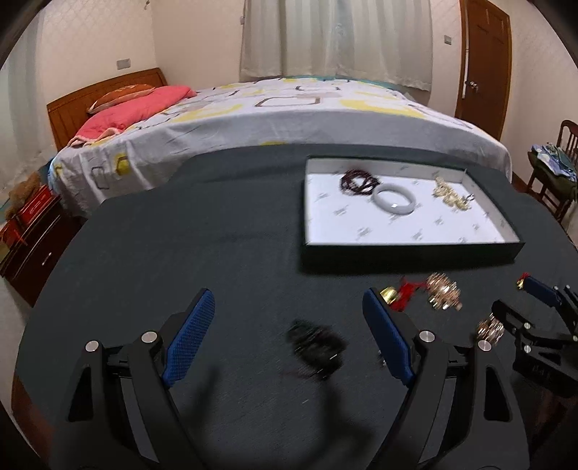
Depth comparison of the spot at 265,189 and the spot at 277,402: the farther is the spot at 265,189.
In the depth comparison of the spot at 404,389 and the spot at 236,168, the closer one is the spot at 404,389.
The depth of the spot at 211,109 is 26.2 in.
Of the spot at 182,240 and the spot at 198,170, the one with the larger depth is the spot at 198,170.
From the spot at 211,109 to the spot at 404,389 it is 33.8 in.
